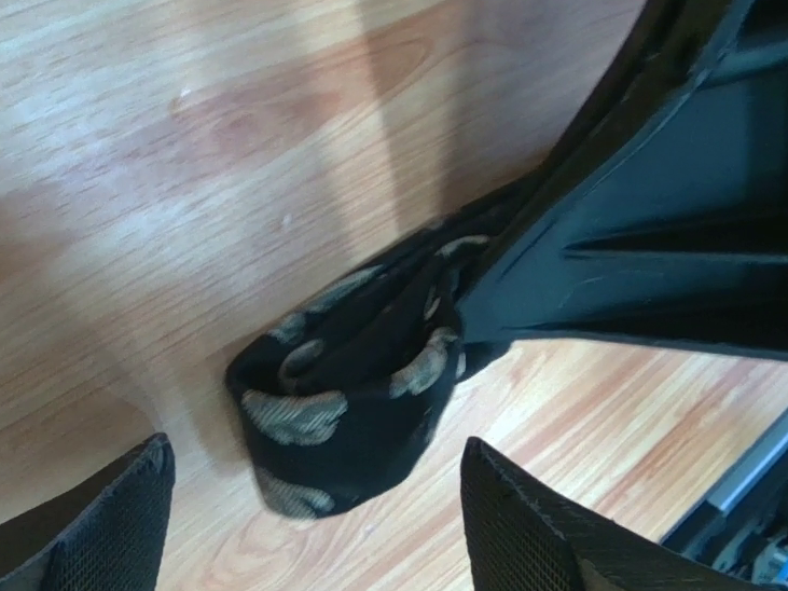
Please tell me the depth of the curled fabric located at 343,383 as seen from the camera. 153mm
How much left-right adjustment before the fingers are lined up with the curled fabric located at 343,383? 6mm right
